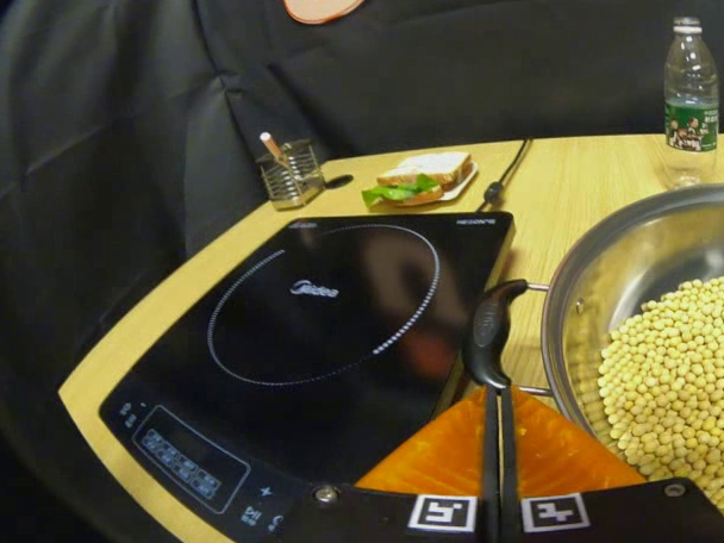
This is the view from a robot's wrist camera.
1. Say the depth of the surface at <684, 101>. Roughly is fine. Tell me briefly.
Close to 25 cm.
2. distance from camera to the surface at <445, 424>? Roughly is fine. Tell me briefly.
Around 12 cm.
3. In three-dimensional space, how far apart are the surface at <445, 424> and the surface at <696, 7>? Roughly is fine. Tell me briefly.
They're about 78 cm apart.
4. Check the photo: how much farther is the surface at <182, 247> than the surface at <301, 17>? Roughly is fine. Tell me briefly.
24 cm farther.
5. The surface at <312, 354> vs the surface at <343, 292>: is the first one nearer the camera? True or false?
True
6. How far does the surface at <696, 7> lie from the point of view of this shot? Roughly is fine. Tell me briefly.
Maybe 30 cm.
